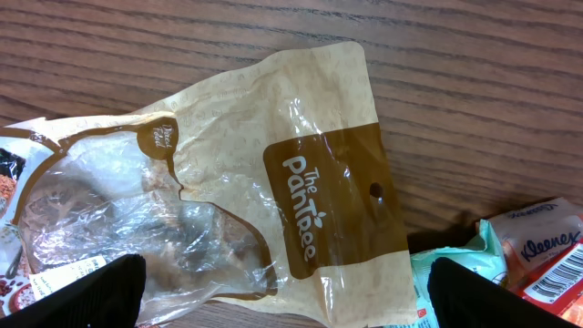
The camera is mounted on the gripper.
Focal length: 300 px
Projected onto the approach axis, the distance from the fingertips to the packet near (230, 182) comes to 2 in.
Lining the jaws up with the packet near (230, 182) requires a translation of 1 in left and 0 in up.
The arm's lateral step to align the jaws with the snack bag near (480, 256) is 4 in right.
The approach-axis offset between the TCP and the snack bag near (480, 256) is 2 in.
